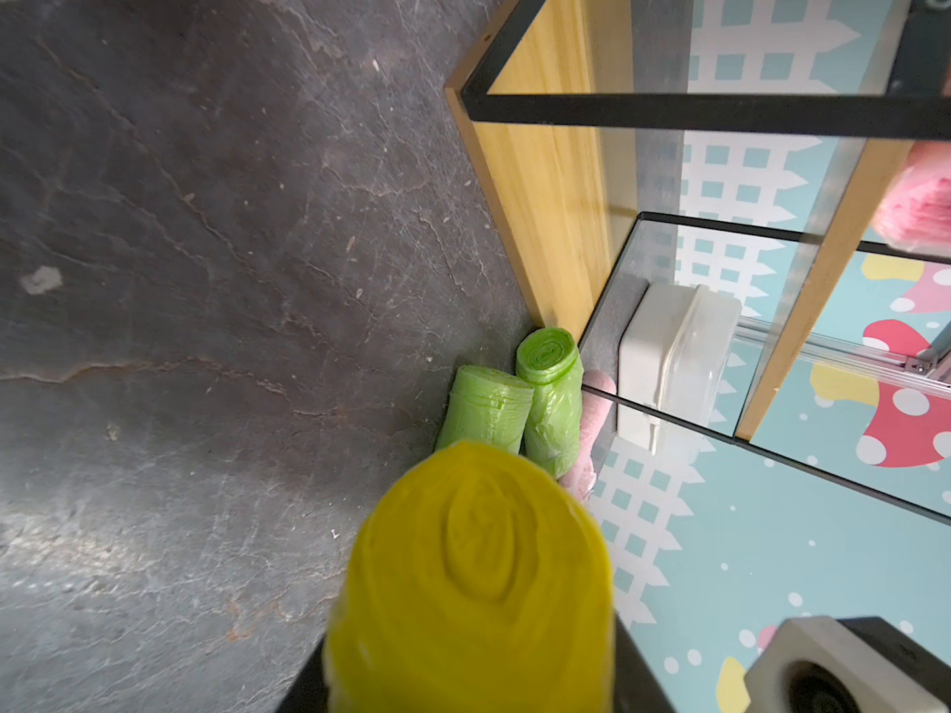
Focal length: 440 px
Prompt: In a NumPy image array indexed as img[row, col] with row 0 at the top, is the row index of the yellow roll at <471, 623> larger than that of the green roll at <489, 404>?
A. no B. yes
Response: B

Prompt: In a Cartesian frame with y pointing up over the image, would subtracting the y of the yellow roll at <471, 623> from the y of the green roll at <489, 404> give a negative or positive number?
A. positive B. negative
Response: A

